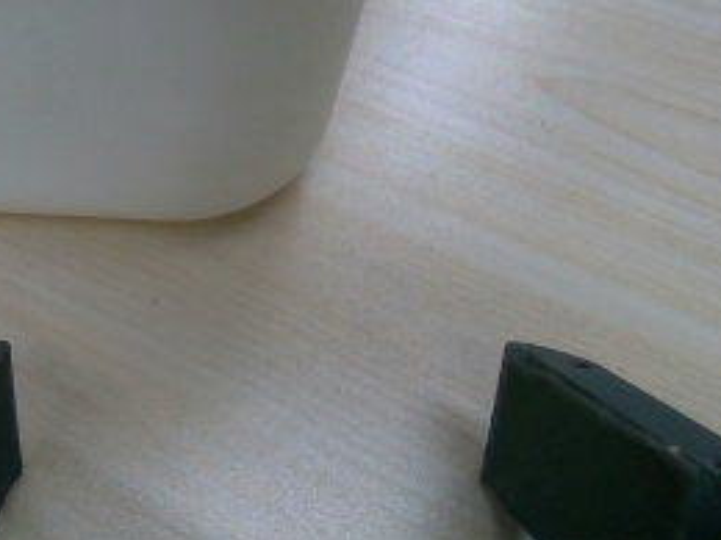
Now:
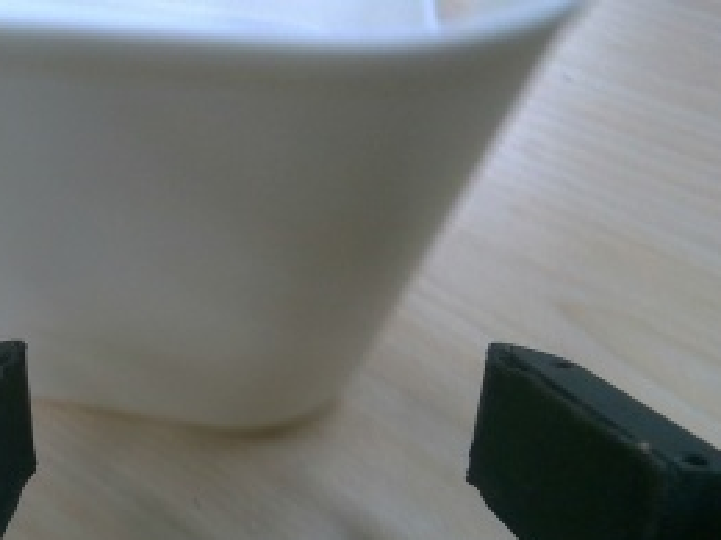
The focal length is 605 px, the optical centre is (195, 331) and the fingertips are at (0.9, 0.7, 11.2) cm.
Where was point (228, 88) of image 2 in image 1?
out of view
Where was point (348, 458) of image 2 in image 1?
[315, 243]
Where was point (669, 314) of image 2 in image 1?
[657, 79]
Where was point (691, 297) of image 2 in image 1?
[681, 61]
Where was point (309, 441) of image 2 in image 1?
[270, 231]
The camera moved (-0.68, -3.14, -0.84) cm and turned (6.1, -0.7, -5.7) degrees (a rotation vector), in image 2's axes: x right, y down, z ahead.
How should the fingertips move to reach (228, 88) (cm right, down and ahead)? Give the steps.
Match in image 1: out of view, so can't triangulate
Depth ≈ 8.2 cm
Right of the camera = (x - centre x) × depth / focal length = (228 - 195) × 8.2 / 605 = 0.4 cm
Down from the camera = (y - centre y) × depth / focal length = (88 - 331) × 8.2 / 605 = -3.3 cm
From the fingertips = (right, down, depth) - fingertips = (0.4, -3.3, 8.2) - (0.9, 0.7, 11.2) = (-0.5, -4.0, -3.0) cm
Would closing now pinch that exact spot? no
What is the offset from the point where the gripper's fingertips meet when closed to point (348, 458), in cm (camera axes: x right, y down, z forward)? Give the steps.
Match in image 1: (315, 243)
Lens distortion: small
Without the rotation = (315, 243) rotated by (-6.1, 0.7, 5.7) degrees = (327, 320)
Parallax in y = 320 - 458 = -138 px
Pixels from centre = 320 - 331 = -11 px
Depth = (focal length × move down - pixels from centre × move ahead) / parallax = (605 × (-3.14) - (-11) × (-0.84)) / (-138) = (-1899.7 - 9.24) / (-138) = -1908.94 / (-138) = 13.8 cm
Right of the camera = (x - centre x) × depth / focal length = (348 - 195) × 13.8 / 605 = 3.5 cm
Down from the camera = (y - centre y) × depth / focal length = (458 - 331) × 13.8 / 605 = 2.9 cm
From the fingertips = (right, down, depth) - fingertips = (3.5, 2.9, 13.8) - (0.9, 0.7, 11.2) = (2.6, 2.2, 2.6) cm
Would closing now pinch that exact spot? no
